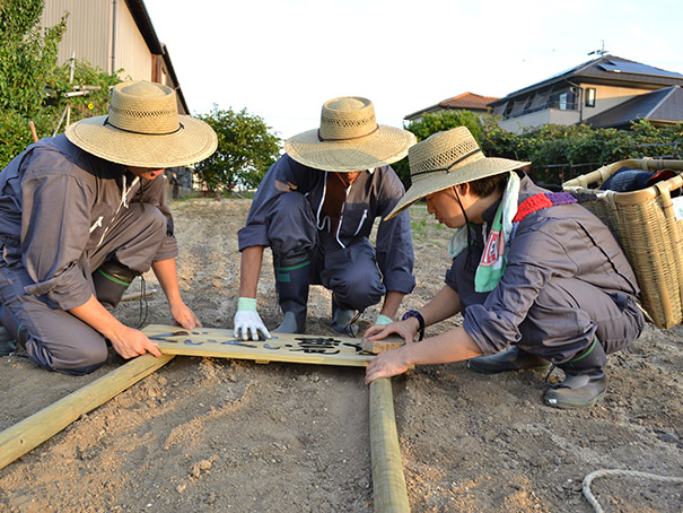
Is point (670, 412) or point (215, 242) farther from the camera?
point (215, 242)

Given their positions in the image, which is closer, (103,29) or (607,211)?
(607,211)

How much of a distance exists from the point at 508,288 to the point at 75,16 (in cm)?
1094

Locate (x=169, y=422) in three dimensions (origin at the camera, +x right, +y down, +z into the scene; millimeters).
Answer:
(-620, 597, 1934)

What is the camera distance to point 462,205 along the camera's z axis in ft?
7.04

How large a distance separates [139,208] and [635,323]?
2.41 metres

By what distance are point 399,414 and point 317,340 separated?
2.38ft

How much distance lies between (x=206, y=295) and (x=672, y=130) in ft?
41.3

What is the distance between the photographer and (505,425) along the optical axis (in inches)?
79.2

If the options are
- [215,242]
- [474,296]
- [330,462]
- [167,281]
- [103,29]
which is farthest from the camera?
[103,29]

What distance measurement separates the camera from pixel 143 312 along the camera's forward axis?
11.2 ft

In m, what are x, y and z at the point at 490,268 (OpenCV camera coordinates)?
(0.59, 0.05, 2.13)

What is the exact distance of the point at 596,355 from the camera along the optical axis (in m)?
2.14

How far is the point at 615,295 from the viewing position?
2195 mm

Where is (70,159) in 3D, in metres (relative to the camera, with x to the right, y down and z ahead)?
(-1.17, -0.42, 2.30)

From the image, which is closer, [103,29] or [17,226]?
[17,226]

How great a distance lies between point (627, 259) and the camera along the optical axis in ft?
7.47

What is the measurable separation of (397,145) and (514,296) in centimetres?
115

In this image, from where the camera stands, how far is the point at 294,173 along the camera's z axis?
9.90 ft

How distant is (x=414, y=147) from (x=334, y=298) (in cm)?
122

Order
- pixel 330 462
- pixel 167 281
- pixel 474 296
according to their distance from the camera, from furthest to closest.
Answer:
pixel 167 281 → pixel 474 296 → pixel 330 462

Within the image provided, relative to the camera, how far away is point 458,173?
81.1 inches

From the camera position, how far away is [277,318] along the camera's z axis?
3.43m
